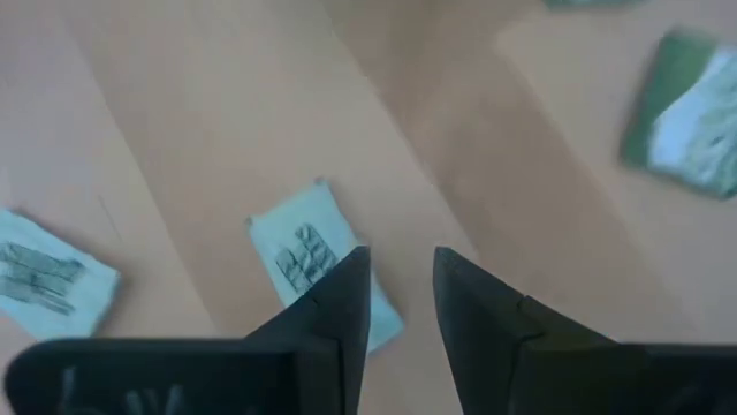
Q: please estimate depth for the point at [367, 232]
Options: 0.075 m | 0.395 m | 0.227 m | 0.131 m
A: 0.131 m
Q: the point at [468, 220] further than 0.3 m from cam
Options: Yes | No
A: No
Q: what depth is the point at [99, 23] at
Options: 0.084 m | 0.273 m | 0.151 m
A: 0.151 m
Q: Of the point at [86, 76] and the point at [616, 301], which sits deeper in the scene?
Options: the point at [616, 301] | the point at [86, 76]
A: the point at [86, 76]
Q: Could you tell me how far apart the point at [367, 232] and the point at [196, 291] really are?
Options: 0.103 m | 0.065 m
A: 0.065 m
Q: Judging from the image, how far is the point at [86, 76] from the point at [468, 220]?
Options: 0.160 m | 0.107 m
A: 0.160 m
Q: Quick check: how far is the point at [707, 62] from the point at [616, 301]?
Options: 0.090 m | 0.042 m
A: 0.090 m
